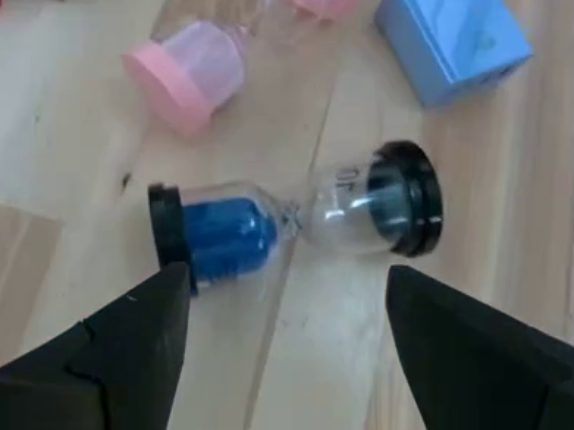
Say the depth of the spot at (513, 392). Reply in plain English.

6.7 cm, roughly.

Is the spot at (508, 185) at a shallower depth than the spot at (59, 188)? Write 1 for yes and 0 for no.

0

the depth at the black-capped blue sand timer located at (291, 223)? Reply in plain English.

It's 18.2 cm away.

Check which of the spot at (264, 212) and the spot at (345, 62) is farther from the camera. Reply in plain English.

Looks like the spot at (345, 62).

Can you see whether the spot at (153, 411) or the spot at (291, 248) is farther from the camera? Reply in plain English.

It would be the spot at (291, 248).

